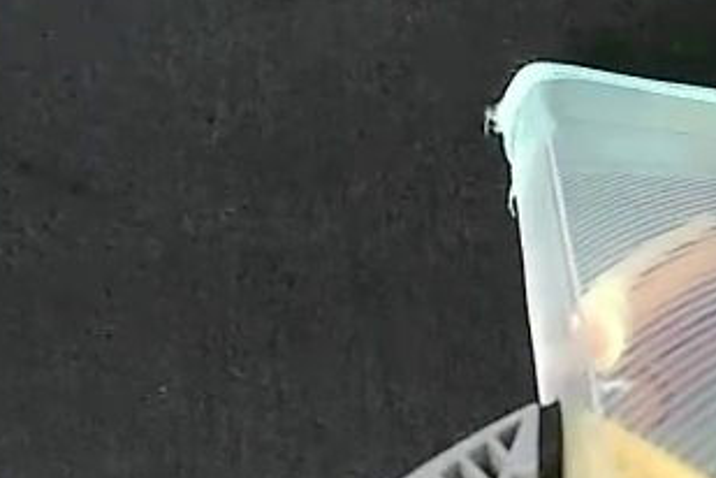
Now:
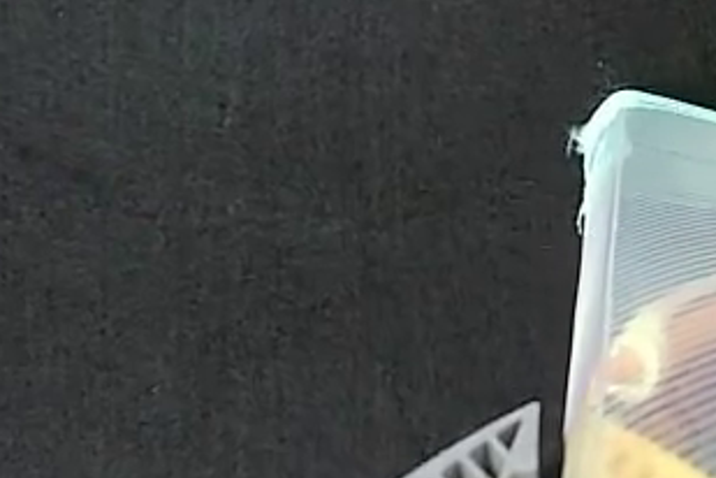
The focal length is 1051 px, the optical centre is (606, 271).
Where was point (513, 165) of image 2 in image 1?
[489, 168]
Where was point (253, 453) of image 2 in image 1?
[256, 443]
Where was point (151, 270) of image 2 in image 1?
[151, 276]
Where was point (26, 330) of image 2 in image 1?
[35, 335]
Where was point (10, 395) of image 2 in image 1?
[24, 396]
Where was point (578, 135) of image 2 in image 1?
moved
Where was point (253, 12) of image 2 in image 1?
[235, 28]
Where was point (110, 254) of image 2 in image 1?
[110, 261]
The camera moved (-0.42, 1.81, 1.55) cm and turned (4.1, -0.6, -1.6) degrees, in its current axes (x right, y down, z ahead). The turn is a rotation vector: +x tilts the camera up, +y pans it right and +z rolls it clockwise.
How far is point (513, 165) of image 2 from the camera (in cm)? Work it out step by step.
Same point in image 1: (489, 168)
Lens distortion: small
Corrected for the turn = (489, 168) rotated by (-4.1, 0.6, 1.6) degrees = (502, 241)
Disparity in y = 241 - 165 = 76 px
Pixels from centre = 241 - 271 = -30 px
Depth = (focal length · move down - pixels from centre · move ahead) / disparity = (1051 · 1.81 - (-30) · 1.55) / 76 = (1902.31 - (-46.5)) / 76 = 1948.81 / 76 = 25.6 cm
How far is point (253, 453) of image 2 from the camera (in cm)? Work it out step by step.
Same point in image 1: (256, 443)
Lens distortion: small
Corrected for the turn = (256, 443) rotated by (-4.1, 0.6, 1.6) degrees = (258, 511)
Disparity in y = 511 - 453 = 58 px
Pixels from centre = 511 - 271 = 240 px
Depth = (focal length · move down - pixels from centre · move ahead) / disparity = (1051 · 1.81 - 240 · 1.55) / 58 = (1902.31 - 372) / 58 = 1530.31 / 58 = 26.4 cm
